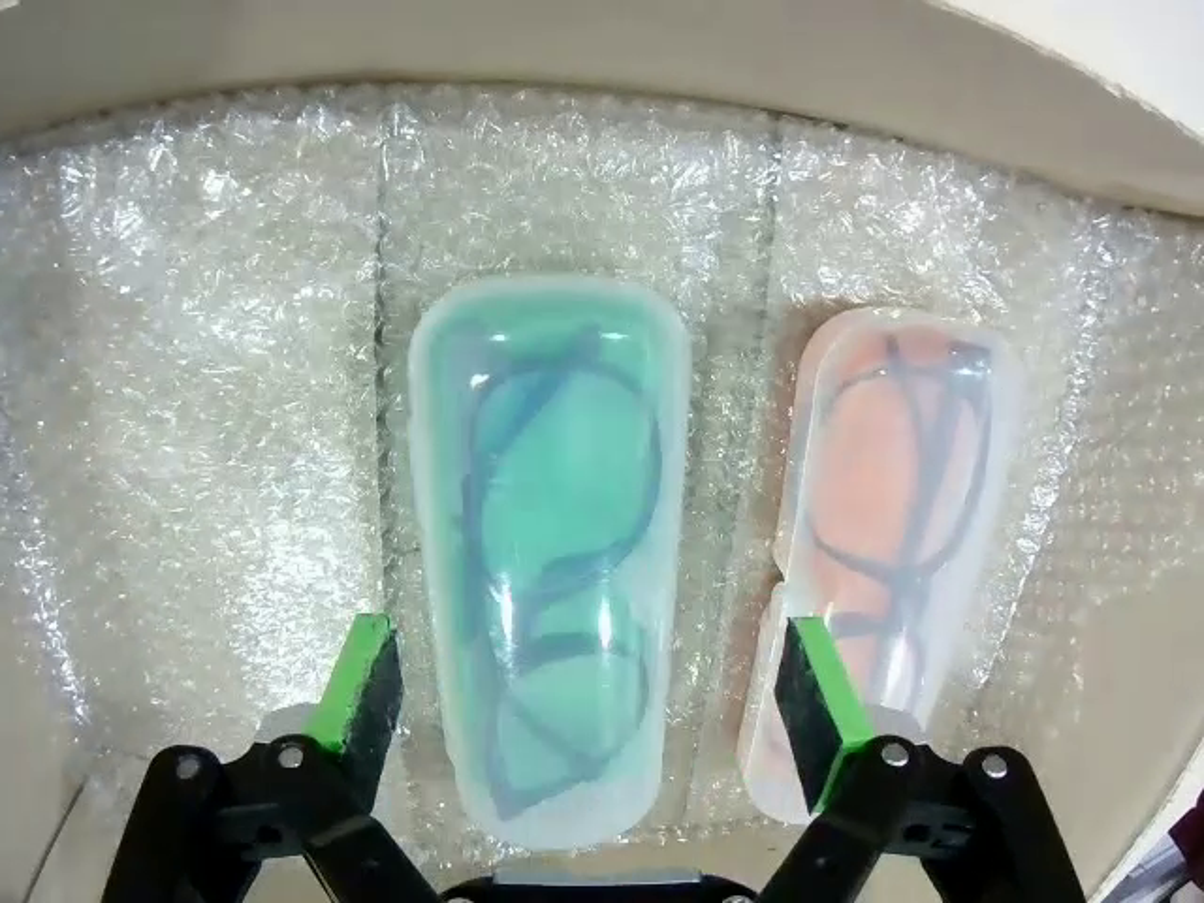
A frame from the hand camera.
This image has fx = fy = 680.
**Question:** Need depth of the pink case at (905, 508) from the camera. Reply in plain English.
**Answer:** I'd say 0.170 m.

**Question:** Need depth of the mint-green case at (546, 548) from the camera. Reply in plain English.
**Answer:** I'd say 0.163 m.

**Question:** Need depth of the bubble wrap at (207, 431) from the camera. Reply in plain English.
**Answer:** I'd say 0.156 m.

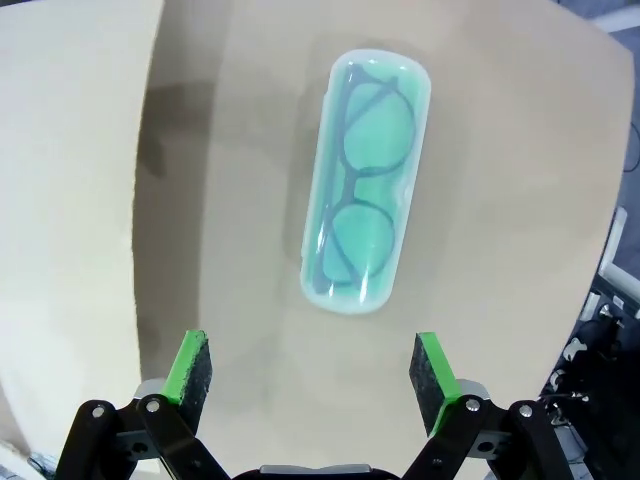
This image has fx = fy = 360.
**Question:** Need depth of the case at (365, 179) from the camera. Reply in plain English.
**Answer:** I'd say 0.208 m.

